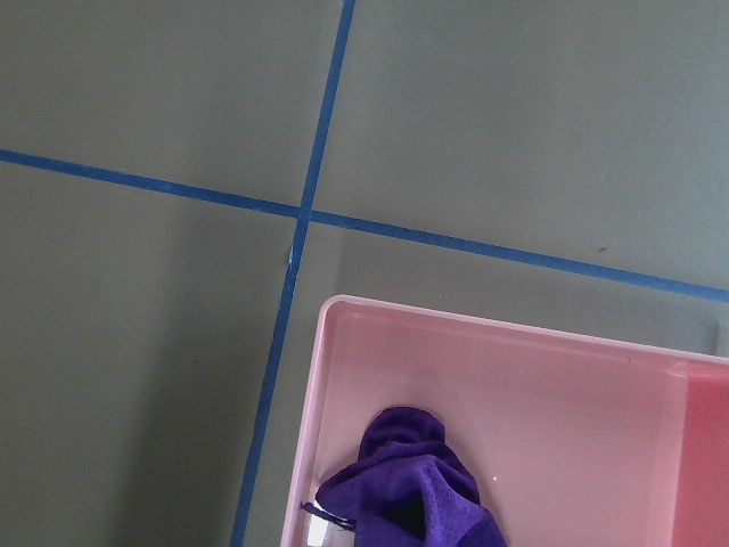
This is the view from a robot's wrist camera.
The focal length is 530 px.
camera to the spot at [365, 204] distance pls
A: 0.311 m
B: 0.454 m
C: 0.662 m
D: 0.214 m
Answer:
B
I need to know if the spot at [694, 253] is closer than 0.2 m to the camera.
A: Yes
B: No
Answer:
B
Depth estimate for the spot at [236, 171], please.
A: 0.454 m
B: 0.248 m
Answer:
A
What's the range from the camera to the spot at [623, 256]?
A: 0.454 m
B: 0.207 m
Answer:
A
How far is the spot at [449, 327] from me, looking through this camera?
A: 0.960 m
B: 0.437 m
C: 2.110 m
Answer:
B
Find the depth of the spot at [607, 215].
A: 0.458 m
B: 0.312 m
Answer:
A
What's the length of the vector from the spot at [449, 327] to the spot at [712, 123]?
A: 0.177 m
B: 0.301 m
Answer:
B
